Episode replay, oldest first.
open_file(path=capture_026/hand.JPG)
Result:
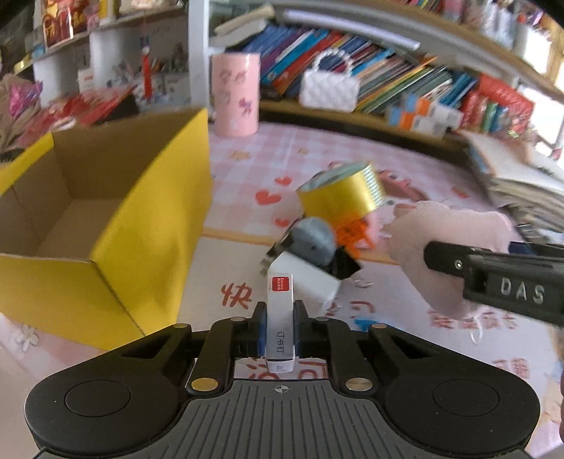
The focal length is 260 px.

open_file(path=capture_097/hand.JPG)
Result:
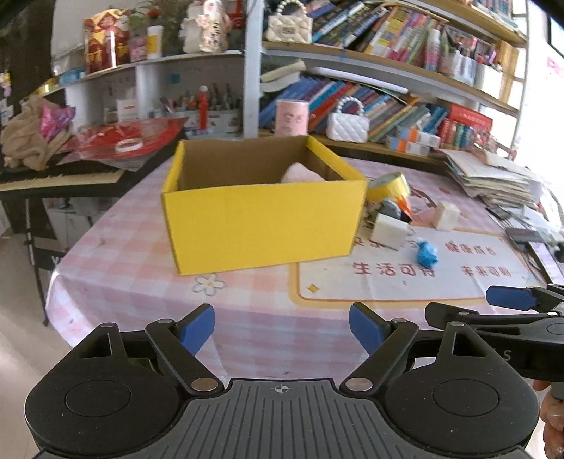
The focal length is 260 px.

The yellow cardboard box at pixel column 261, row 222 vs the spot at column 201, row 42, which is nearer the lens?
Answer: yellow cardboard box at pixel column 261, row 222
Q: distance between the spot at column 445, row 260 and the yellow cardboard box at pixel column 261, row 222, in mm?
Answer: 311
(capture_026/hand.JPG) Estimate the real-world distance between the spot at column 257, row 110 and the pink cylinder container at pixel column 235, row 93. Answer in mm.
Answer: 60
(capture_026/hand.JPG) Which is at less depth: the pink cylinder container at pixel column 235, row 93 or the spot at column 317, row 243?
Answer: spot at column 317, row 243
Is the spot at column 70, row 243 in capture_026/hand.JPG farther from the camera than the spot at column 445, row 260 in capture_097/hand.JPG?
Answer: No.
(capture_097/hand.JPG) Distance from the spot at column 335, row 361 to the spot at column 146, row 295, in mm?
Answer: 257
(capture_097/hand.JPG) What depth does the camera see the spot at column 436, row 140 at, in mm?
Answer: 712
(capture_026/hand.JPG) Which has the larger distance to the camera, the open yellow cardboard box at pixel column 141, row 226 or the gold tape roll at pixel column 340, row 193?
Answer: gold tape roll
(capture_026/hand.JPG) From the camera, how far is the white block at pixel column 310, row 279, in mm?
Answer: 190
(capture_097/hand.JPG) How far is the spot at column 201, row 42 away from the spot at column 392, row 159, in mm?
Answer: 668
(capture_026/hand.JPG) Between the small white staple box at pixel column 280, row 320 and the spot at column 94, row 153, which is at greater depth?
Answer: spot at column 94, row 153
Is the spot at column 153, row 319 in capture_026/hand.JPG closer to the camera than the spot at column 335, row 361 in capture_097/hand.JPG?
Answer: Yes.
